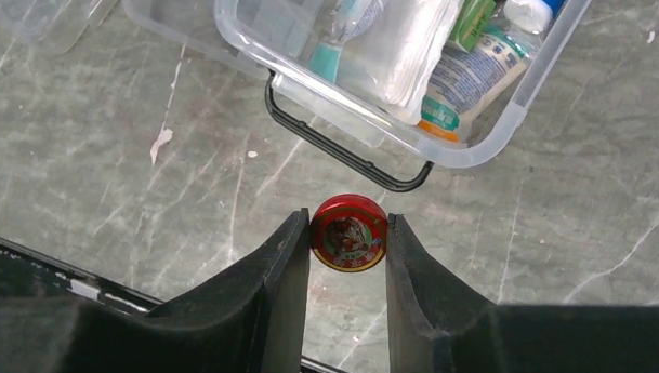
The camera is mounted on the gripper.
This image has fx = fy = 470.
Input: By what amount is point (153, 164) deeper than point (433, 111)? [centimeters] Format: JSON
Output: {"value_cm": 12.5}
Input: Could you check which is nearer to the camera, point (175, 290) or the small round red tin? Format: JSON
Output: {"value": "small round red tin"}
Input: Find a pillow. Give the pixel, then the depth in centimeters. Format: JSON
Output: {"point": null, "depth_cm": null}
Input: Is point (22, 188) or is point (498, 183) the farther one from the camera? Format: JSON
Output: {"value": "point (22, 188)"}
